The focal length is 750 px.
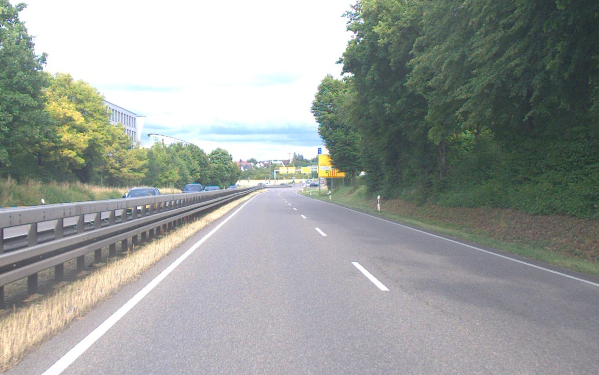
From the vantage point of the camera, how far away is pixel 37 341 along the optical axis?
7.02 meters

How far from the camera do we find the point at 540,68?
83.8 feet

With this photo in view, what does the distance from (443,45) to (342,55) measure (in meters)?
12.1

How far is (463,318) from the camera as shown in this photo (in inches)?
348

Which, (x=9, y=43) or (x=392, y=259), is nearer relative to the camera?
(x=392, y=259)

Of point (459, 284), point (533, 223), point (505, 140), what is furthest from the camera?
point (505, 140)

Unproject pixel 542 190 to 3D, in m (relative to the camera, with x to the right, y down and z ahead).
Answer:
(9.17, 0.09, 28.53)

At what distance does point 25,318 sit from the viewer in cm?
802

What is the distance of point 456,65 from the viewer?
32476 millimetres

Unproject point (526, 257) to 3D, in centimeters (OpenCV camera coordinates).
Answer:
(502, 147, 1667)

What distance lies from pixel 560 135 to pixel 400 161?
32.8m

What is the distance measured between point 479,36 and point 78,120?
52.5m

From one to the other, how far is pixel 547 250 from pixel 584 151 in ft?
24.9

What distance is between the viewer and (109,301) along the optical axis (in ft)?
32.2

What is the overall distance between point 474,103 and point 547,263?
13.7 m

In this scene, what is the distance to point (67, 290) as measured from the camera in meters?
10.3

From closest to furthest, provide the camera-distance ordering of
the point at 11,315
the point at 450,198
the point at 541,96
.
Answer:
1. the point at 11,315
2. the point at 541,96
3. the point at 450,198

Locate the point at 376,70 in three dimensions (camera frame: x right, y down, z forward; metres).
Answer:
(4.44, -6.45, 43.26)

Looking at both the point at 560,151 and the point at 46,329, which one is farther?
the point at 560,151

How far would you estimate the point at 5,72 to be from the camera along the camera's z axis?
39349 millimetres

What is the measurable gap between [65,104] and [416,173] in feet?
136

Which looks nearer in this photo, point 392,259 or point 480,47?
point 392,259

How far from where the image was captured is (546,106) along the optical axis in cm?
2907
